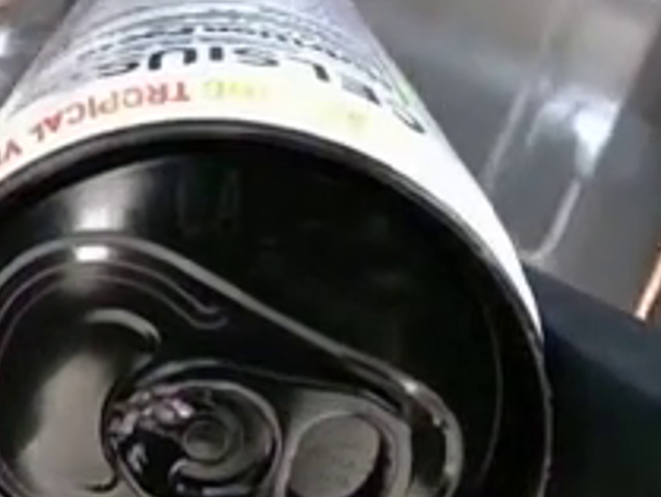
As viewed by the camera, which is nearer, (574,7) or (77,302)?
(77,302)

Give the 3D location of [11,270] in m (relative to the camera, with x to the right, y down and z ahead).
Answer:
(-0.026, 0.002, 0.081)

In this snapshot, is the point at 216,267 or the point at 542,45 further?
the point at 542,45

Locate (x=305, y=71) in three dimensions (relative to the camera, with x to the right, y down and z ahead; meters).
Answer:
(-0.002, -0.016, 0.093)

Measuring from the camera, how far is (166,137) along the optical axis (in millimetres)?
79

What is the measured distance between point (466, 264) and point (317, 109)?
17 mm

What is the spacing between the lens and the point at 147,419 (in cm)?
8.4

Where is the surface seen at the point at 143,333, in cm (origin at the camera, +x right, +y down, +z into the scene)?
(-1.5, 0.7, 8.3)

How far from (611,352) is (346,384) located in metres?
0.021

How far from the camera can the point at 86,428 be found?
84 millimetres

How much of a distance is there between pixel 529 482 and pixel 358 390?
0.063ft

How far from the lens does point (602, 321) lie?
96mm

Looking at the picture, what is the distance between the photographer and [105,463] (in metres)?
0.085

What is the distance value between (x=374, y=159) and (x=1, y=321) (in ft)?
0.107

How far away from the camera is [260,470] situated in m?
0.087

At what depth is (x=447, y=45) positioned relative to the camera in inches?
12.72

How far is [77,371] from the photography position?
0.273 ft

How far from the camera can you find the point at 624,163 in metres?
0.343
